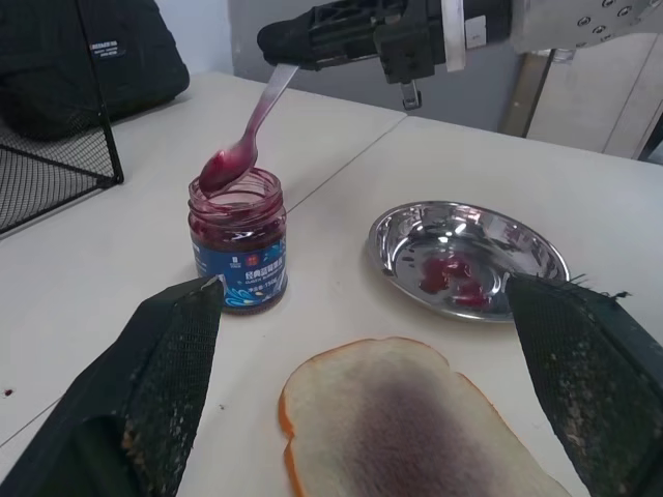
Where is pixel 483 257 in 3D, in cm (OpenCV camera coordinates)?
(11.7, 0.3, 31.8)

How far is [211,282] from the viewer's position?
9.6cm

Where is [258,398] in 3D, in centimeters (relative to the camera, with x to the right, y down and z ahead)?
(-3.7, 7.3, 20.8)

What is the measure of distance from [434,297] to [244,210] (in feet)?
0.464

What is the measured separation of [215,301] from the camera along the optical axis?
0.096m

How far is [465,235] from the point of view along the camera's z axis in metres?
0.333

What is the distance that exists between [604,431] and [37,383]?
0.245 metres

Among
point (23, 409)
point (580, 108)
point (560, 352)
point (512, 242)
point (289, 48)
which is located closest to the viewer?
point (560, 352)

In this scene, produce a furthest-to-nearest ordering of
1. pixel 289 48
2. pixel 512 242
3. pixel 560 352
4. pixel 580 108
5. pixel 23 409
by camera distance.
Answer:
pixel 580 108
pixel 512 242
pixel 289 48
pixel 23 409
pixel 560 352

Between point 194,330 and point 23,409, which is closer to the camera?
point 194,330

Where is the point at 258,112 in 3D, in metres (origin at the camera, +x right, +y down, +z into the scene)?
(-0.043, -0.082, 0.237)

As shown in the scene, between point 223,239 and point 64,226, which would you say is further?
point 64,226

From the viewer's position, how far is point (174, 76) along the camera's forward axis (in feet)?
1.865

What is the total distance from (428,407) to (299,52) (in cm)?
20.5

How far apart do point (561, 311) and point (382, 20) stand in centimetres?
17.7

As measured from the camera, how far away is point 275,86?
23.9 centimetres

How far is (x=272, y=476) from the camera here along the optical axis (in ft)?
0.580

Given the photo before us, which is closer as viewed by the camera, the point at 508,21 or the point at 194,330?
the point at 194,330

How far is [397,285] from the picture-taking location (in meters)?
0.255

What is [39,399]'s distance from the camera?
0.202m

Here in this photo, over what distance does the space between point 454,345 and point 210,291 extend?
18.8cm

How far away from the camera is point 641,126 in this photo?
33.45 inches

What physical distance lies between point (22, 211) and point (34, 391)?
19.7 centimetres
